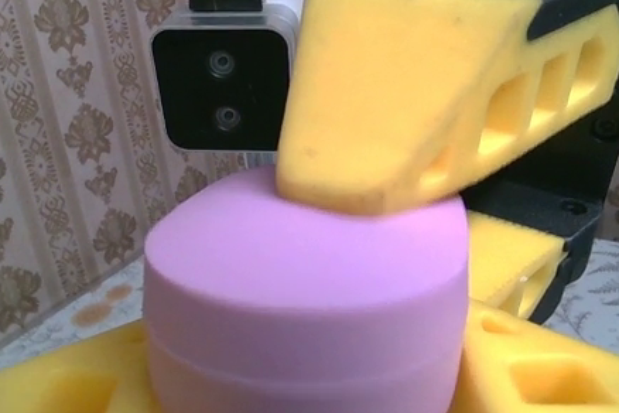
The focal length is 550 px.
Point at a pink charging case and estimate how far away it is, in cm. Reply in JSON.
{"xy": [304, 327], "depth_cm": 5.2}
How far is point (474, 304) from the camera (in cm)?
8.2
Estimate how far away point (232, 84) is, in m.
0.162
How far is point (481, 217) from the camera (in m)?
0.125
